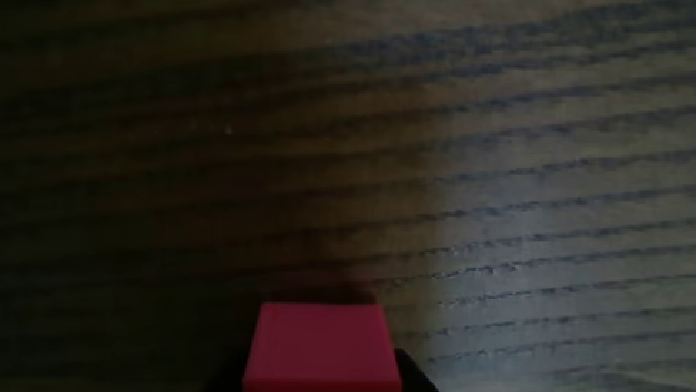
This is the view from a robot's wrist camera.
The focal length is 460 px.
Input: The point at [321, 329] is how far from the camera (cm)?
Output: Somewhere near 9.0 cm.
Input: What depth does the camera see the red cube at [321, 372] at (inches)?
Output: The camera is 3.1 in from the red cube at [321, 372].
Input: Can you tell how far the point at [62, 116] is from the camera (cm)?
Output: It's about 8.5 cm away.
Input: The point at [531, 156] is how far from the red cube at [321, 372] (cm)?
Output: Looks like 6.3 cm.
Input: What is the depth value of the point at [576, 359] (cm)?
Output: It's about 11.1 cm away.
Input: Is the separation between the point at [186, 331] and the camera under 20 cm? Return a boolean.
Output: true
